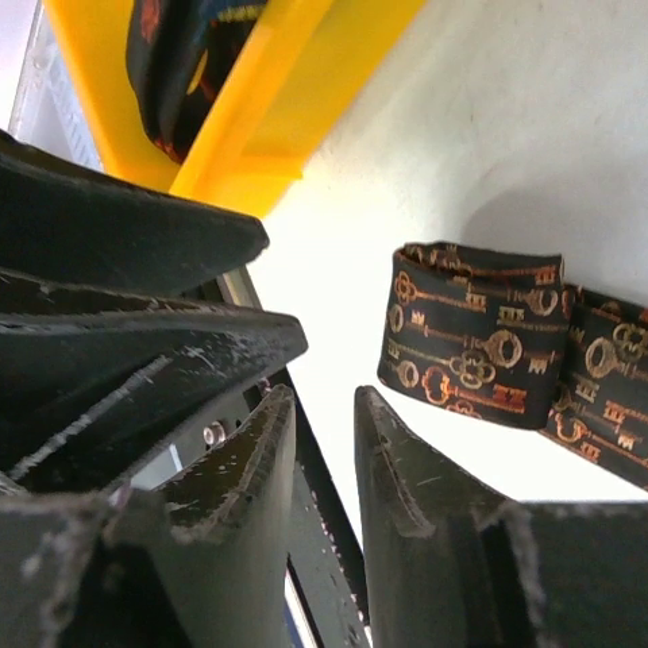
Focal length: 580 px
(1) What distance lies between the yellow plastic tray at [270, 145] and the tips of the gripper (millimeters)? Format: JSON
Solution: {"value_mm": 118}
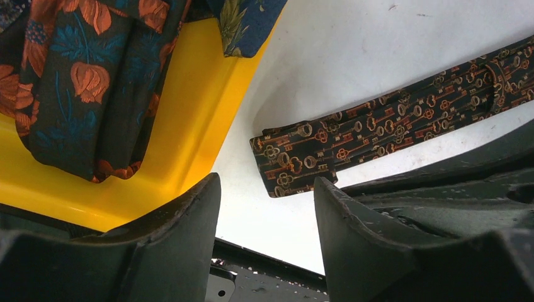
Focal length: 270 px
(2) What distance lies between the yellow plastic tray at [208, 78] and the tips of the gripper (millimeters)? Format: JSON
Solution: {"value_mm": 100}
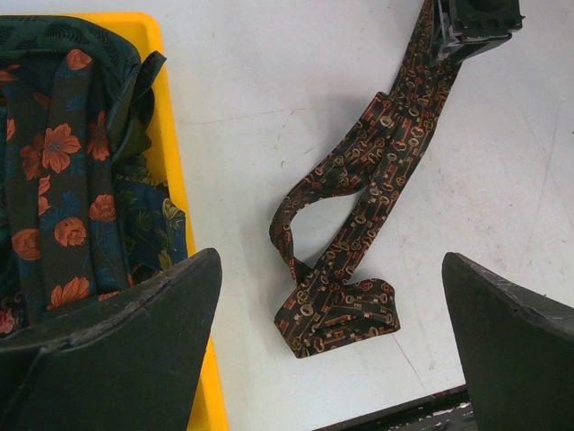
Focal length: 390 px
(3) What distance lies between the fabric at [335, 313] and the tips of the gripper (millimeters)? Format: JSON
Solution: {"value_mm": 197}
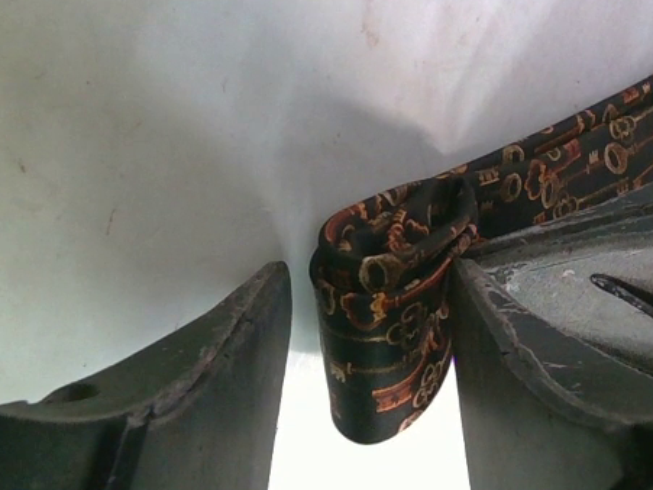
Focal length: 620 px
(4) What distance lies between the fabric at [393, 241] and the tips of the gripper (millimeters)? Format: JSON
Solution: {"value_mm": 11}
